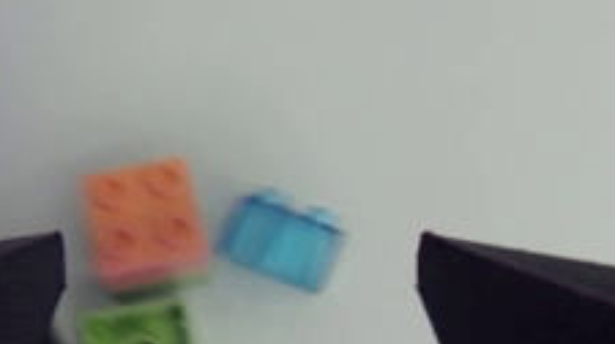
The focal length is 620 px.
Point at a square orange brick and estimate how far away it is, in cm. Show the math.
Position in the image: (143, 211)
Endpoints: (88, 235), (198, 213)
Apparent size = sqrt((198 - 88)^2 + (235 - 213)^2) = 112 px
Real size: about 3.2 cm
Distance from the camera = focal length * real size / apparent size = 620 * 3.2 / 112 = 17.7 cm
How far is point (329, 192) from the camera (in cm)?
22.0
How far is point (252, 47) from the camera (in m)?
0.253
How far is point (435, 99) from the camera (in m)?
0.242
